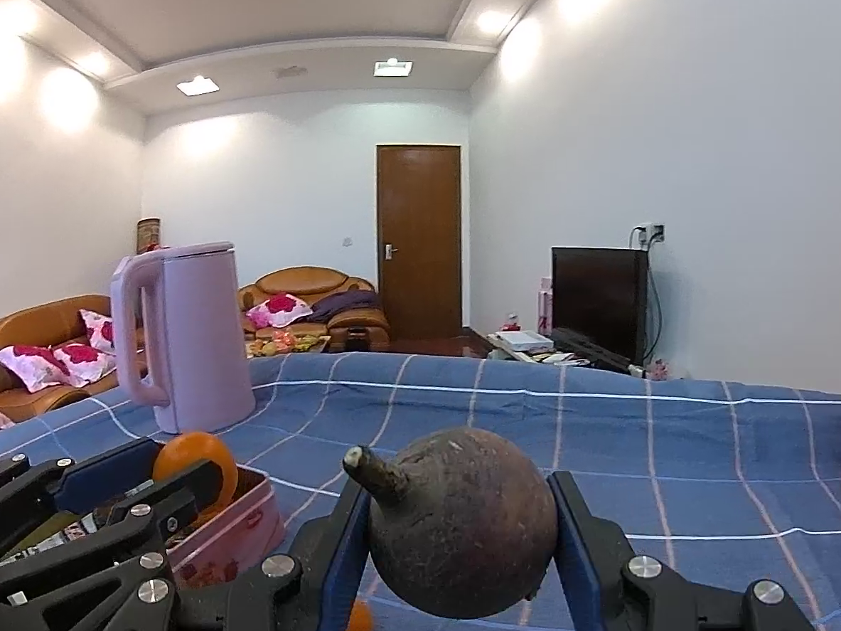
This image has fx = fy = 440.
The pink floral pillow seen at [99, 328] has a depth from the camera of 2248 mm.
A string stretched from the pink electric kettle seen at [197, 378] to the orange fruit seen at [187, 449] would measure 334 mm.
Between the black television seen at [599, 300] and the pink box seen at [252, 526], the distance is 1760 mm.
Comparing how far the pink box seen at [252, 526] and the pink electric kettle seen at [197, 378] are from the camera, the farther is the pink electric kettle.
